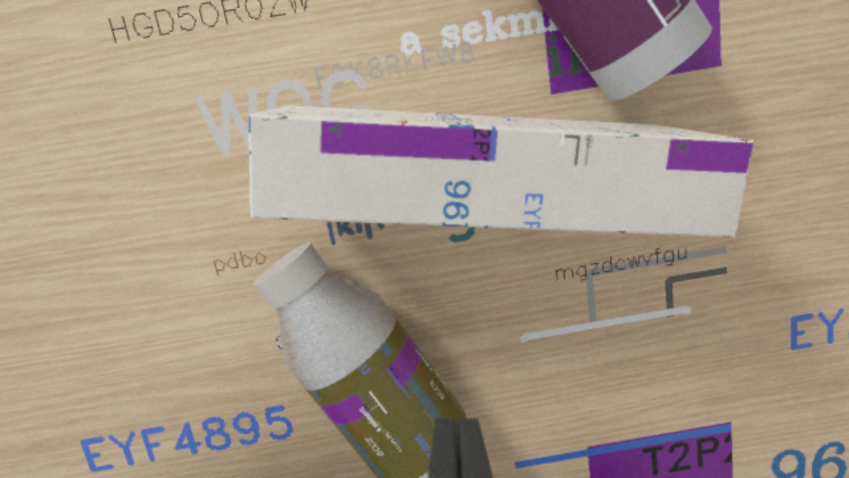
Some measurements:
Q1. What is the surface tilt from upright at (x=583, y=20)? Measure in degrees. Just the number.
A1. 37

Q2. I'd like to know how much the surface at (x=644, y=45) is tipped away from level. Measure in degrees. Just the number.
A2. 21

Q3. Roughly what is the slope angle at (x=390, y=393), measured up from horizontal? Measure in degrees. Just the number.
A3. 24

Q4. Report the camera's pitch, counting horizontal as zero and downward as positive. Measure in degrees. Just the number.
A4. 75

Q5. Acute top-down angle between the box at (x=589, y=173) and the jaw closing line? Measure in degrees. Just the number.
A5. 2

